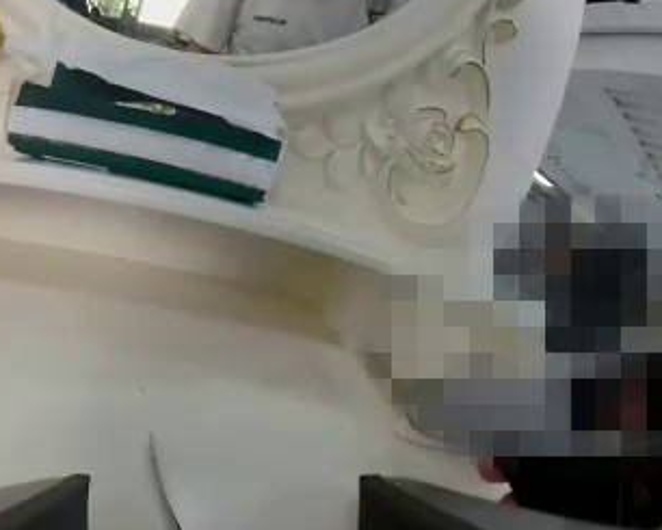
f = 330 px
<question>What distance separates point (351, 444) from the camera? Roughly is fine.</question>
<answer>roughly 0.17 metres</answer>
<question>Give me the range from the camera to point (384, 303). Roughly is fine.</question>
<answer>roughly 0.27 metres</answer>
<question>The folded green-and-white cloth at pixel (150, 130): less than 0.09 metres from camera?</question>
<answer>no</answer>
